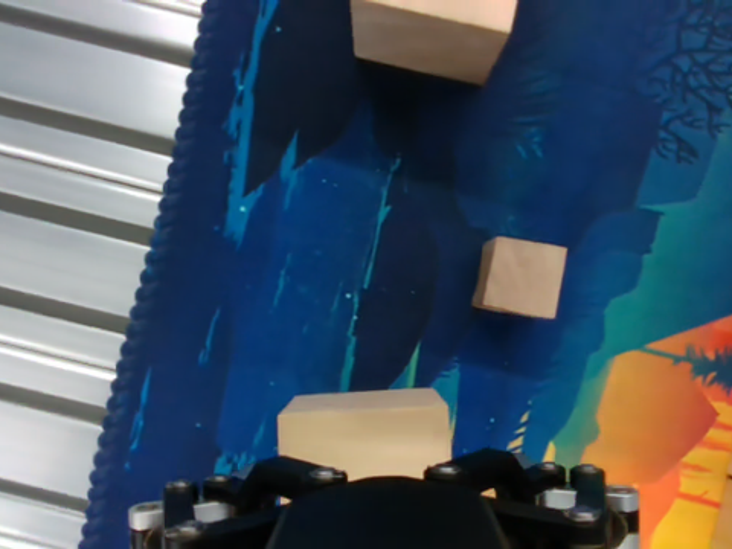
Please identify which of the spot at (295, 218) and the spot at (446, 438) is nearest the camera.
Answer: The spot at (446, 438)
From where this photo was taken, how far away is the spot at (543, 212)?
Answer: Approx. 304 millimeters
Estimate the camera's range to the spot at (356, 104).
Answer: Approx. 306 millimeters
Compute the norm of the vector from the spot at (35, 357) to the spot at (446, 438).
Answer: Approx. 182 millimeters
camera to the spot at (595, 200) distance pls
Answer: Approx. 304 millimeters
Give the depth of the spot at (35, 357) relative to the camera.
Answer: Approx. 302 millimeters
the depth at the spot at (700, 324)?
Answer: Approx. 302 millimeters
